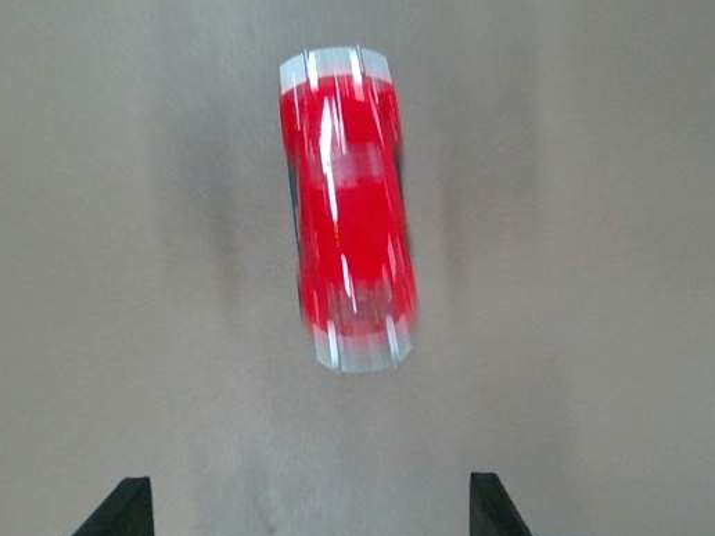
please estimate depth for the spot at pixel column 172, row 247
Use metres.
I'd estimate 0.218 metres.
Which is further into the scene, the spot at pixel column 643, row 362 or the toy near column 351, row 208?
The spot at pixel column 643, row 362 is the more distant one.
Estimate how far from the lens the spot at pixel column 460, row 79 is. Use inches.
8.6 inches, roughly.
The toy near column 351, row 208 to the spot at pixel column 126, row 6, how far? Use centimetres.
My estimate is 12.6 centimetres.
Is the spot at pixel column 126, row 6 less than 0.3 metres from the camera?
Yep
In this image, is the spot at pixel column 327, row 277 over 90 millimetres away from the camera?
Yep
